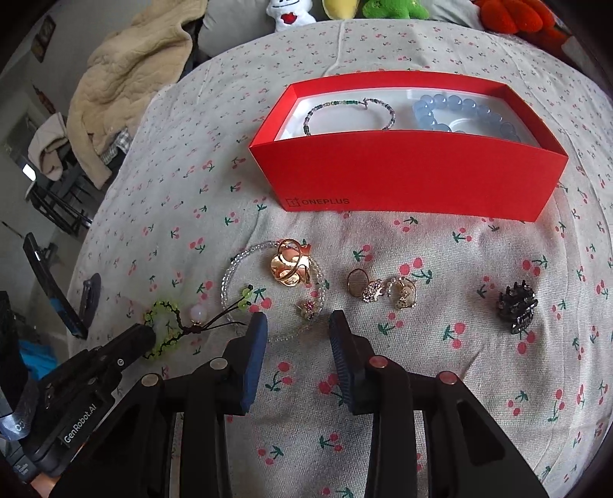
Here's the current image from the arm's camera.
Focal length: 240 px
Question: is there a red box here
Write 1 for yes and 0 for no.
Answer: 1

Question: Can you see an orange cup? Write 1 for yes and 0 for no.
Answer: 0

